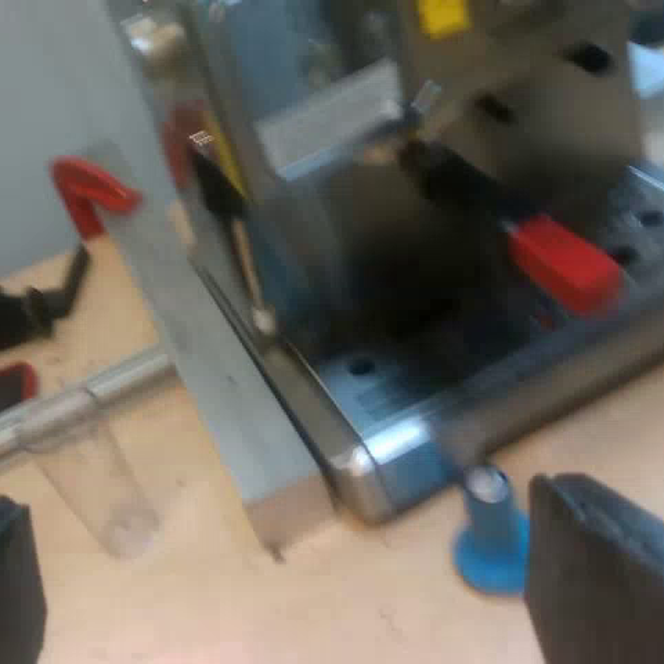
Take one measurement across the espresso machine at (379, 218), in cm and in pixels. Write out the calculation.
Physical size ≈ 33.7 cm
Endpoints: (200, 275), (641, 137)
Apparent size = √((641 - 200)² + (275 - 137)²) = 462 px
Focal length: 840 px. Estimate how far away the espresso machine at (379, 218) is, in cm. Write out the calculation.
Distance = focal length · physical size / apparent size = 840 · 33.7 / 462 = 61.3 cm
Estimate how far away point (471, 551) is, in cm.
46.5
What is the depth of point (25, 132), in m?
1.003
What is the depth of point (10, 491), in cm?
62.5
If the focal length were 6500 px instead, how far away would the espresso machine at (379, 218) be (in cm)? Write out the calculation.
Distance = focal length · physical size / apparent size = 6500 · 33.7 / 462 = 474.1 cm
